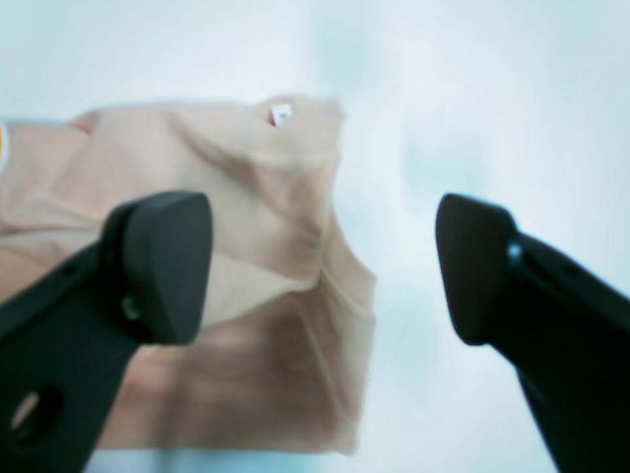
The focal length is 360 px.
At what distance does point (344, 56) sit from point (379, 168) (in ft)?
0.232

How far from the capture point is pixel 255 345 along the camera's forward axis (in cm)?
20.6

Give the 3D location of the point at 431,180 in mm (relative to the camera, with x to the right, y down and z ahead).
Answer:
(71, -34, 218)

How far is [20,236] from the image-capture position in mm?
198

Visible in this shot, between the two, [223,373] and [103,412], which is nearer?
[103,412]

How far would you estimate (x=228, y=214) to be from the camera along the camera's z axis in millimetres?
206

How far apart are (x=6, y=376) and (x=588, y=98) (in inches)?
11.86

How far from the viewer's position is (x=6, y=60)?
20.1cm

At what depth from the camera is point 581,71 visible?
0.227 metres

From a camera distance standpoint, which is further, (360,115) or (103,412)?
(360,115)

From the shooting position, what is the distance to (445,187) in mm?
218

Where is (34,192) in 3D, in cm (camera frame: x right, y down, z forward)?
(-15.5, -2.4, 20.0)

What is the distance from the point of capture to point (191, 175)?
0.676ft

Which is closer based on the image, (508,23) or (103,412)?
(103,412)

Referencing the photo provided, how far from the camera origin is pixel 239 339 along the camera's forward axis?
0.205m

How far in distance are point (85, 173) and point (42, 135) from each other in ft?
0.104

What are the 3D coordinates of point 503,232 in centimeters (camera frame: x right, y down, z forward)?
(3.7, -0.1, 7.1)

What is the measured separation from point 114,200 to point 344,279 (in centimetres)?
13.7

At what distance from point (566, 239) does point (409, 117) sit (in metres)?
0.124

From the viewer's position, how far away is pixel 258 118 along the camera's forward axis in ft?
0.688

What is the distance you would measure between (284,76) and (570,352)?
200 mm
